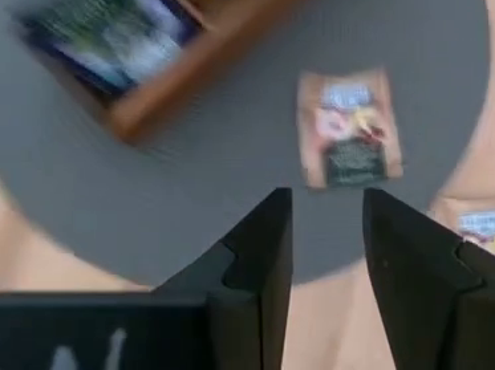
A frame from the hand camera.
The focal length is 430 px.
Which way do you tap the small dark-faced tea packet at pixel (110, 24), left or right in this view, to open the gap between it and the beige-orange tea packet at pixel (349, 146)?
(A) right (B) left
B
Where, right or left, would the beige-orange tea packet at pixel (349, 146) be in a top-bottom flipped copy of the picture?
(A) left (B) right
B
If pixel rows were numbered from the bottom of the photo upward, which of the beige-orange tea packet at pixel (349, 146) or the small dark-faced tea packet at pixel (110, 24) would sit on a higher-numbered row?
(A) the small dark-faced tea packet (B) the beige-orange tea packet
A
